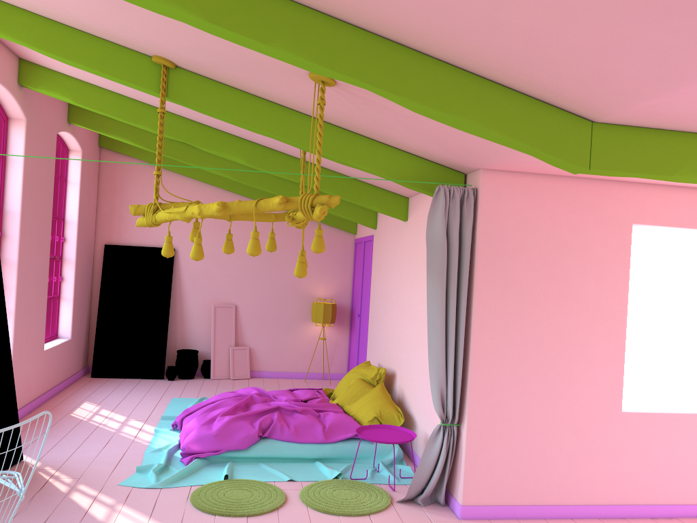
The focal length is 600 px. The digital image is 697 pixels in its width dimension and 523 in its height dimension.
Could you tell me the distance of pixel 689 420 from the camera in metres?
5.37

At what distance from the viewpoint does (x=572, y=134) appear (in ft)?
11.0

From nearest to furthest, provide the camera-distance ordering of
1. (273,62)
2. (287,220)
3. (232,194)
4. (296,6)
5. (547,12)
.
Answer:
(547,12) → (296,6) → (273,62) → (287,220) → (232,194)

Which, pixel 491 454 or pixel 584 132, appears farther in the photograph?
pixel 491 454

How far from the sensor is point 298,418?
650 cm

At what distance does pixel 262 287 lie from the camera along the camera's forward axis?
422 inches

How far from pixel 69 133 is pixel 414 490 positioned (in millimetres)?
6817

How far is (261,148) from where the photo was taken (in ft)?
23.1

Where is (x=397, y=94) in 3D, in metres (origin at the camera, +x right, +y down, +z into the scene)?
(0.26, -0.92, 3.19)

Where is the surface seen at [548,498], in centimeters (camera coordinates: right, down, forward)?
(172, 197, 517)

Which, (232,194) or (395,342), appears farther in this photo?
(232,194)

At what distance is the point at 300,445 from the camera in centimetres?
628

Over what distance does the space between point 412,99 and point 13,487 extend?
9.56 ft

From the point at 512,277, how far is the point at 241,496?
2.97 metres

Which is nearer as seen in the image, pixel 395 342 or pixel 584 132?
pixel 584 132

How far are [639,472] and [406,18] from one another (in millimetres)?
4462

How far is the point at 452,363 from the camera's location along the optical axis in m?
5.06

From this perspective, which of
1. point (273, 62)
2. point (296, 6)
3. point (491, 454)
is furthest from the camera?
point (491, 454)

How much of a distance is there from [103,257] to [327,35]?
327 inches

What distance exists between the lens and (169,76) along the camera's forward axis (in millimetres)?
4947

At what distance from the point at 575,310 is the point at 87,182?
773 cm

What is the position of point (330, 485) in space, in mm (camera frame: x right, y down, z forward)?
(-166, 2000, 5555)

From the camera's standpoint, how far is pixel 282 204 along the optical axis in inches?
160
